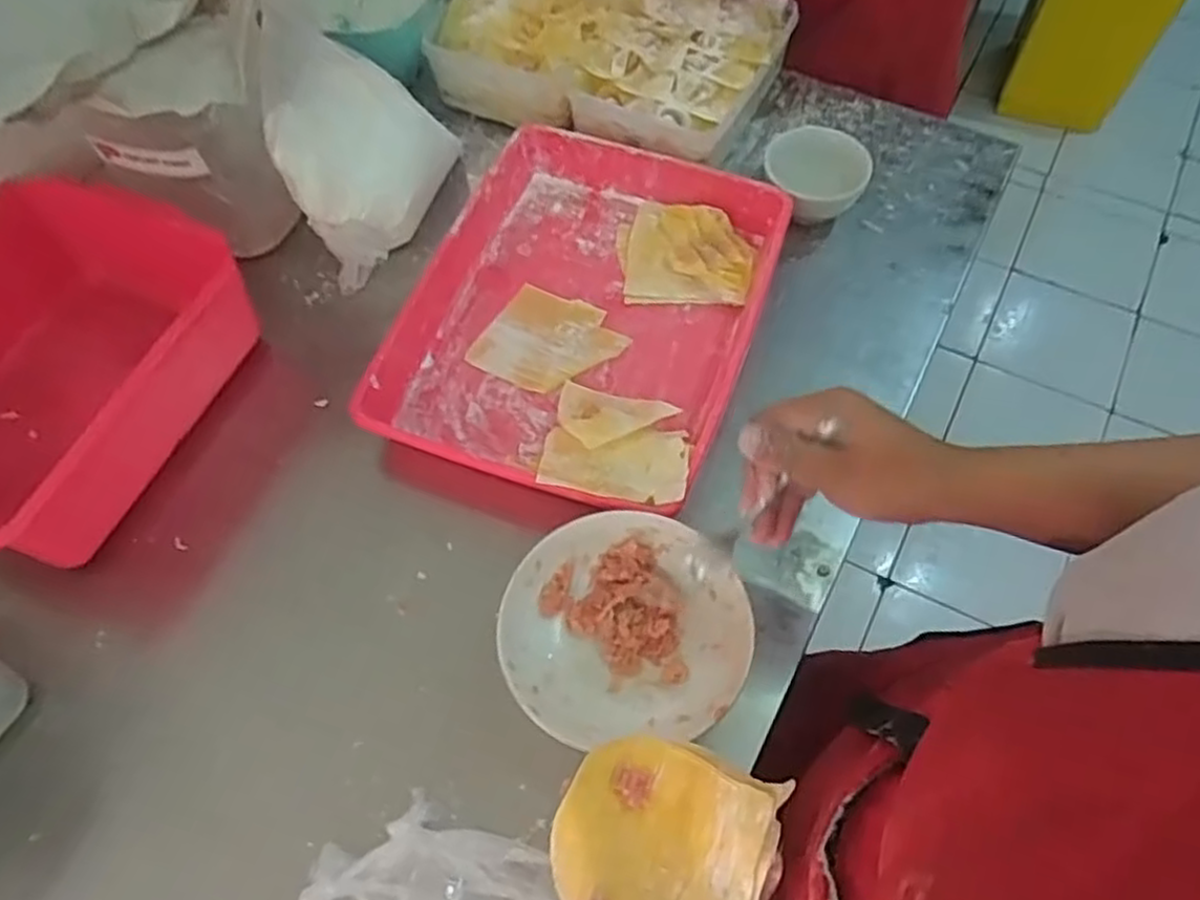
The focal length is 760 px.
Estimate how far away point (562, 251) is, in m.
0.64
